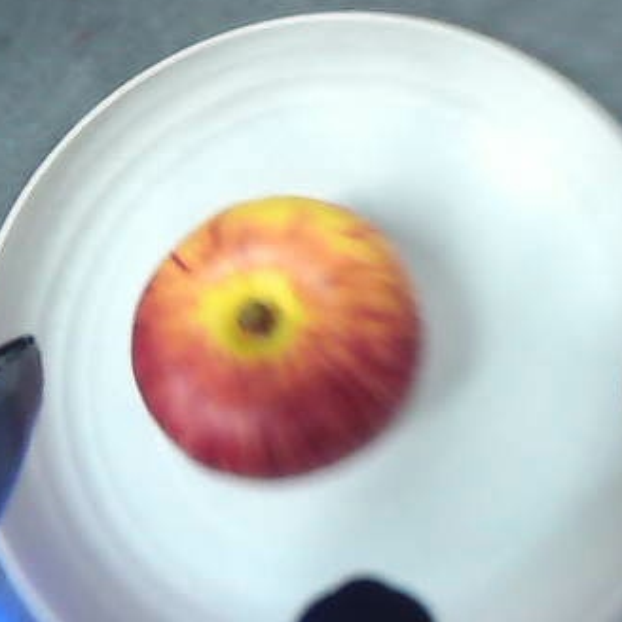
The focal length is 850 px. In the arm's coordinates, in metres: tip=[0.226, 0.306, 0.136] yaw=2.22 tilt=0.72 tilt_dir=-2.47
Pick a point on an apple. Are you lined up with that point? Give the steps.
Apple: at (277, 321)
Going straight down, the gripper lands at: (357, 402)
Gap right in the picture: about -0.017 m
Gap up in the picture: about 0.017 m
Picture right, in the arm's axes = (cos(yaw), sin(yaw)) = (cos(2.22), sin(2.22)) = (-0.605, 0.797)
Picture up, in the arm's axes = (-sin(yaw), cos(yaw)) = (-0.797, -0.605)
Move = gap right * picture right + gap up * picture up = -0.017 * (-0.605, 0.797) + 0.017 * (-0.797, -0.605) = (-0.003, -0.024) m
New position = tip + move = (0.226, 0.306) + (-0.003, -0.024) = (0.223, 0.282) m
Distance to move = sqrt((-0.003)^2 + (-0.024)^2) = 0.024 m
Lined up (within 0.02 m)? 0.024 >= 0.02, so no
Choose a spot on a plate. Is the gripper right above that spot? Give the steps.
Plate: at (501, 503)
Going straight down, the gripper lands at: (357, 402)
Gap right in the picture: about 0.040 m
Gap up in the picture: about -0.020 m
Picture right, in the arm's axes = (cos(yaw), sin(yaw)) = (cos(2.22), sin(2.22)) = (-0.605, 0.797)
Picture up, in the arm's axes = (-sin(yaw), cos(yaw)) = (-0.797, -0.605)
Move = gap right * picture right + gap up * picture up = 0.040 * (-0.605, 0.797) + (-0.020) * (-0.797, -0.605) = (-0.008, 0.044) m
New position = tip + move = (0.226, 0.306) + (-0.008, 0.044) = (0.218, 0.350) m
Distance to move = sqrt((-0.008)^2 + 0.044^2) = 0.045 m
Lined up (within 0.02 m)? 0.045 >= 0.02, so no
